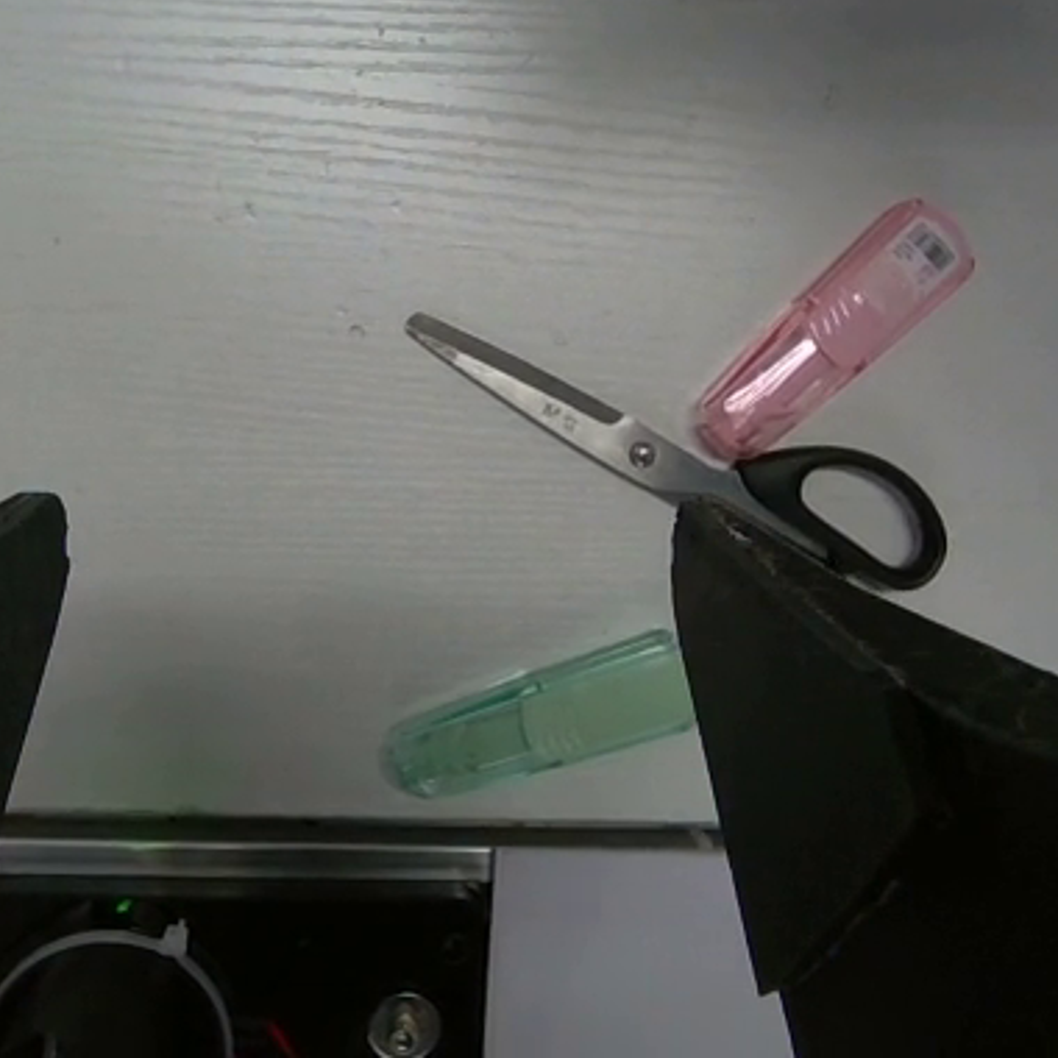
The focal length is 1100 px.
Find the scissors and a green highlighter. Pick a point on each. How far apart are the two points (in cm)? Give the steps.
Scissors: pixel (761, 488), depth ~ 29.4 cm
Green highlighter: pixel (599, 703), depth ~ 28.9 cm
Gap across the image ~ 7.2 cm
Depth gap = 29.4 - 28.9 = 0.5 cm
Total distance = sqrt(gap across the image**2 + depth gap**2) = sqrt(7.2**2 + 0.5**2) = 7.2 cm
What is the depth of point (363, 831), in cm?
30.2
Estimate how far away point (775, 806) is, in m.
0.108
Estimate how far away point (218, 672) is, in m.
0.295
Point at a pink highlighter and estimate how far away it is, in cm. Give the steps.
Pixel: (909, 263)
Opposite edges: (705, 439), (952, 223)
Apparent size = sqrt((952 - 705)**2 + (439 - 223)**2) = 328 px
True size ~ 8.6 cm
Depth = focal length * true size / apparent size = 1100 * 8.6 / 328 = 28.8 cm
